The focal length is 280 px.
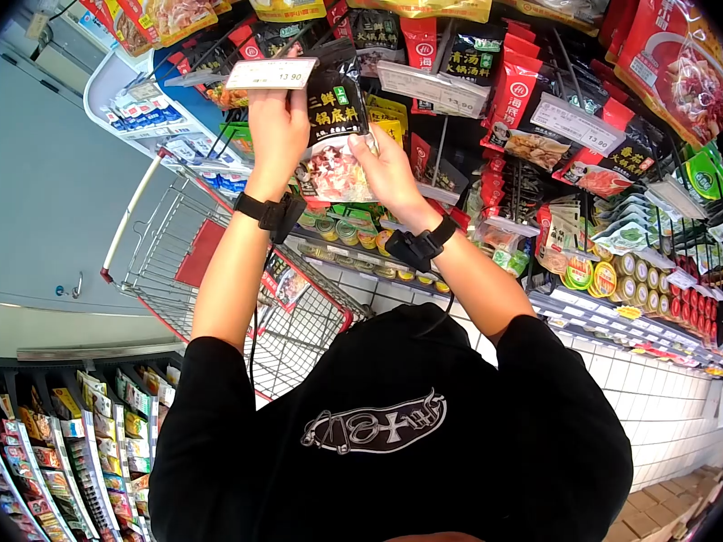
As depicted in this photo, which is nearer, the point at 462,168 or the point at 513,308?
the point at 513,308

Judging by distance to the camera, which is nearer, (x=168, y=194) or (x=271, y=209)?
(x=271, y=209)

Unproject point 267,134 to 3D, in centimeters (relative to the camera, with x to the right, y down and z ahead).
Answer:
(-10.4, -15.0, 27.0)

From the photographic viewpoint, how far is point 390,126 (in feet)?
1.863

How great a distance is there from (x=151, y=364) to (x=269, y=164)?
69.28 inches

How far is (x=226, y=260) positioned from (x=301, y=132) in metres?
0.174

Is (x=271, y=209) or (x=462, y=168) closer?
(x=271, y=209)

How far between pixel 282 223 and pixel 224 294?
0.122 metres

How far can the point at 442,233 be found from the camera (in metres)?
0.335

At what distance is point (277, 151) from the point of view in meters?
0.282

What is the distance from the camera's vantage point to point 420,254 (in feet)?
1.210

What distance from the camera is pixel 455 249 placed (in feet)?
1.104

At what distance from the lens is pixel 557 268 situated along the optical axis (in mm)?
573

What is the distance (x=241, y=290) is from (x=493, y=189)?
489 millimetres

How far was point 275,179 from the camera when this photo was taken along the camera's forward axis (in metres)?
0.298

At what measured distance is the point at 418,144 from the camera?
0.570 m

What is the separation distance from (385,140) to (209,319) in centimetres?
31.0

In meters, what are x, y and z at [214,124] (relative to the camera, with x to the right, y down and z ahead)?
(-0.411, -0.411, 0.625)

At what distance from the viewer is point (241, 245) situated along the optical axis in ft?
1.008

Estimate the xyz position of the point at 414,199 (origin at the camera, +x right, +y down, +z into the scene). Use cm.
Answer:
(6.6, -8.7, 33.2)

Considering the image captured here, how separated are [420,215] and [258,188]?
197 mm
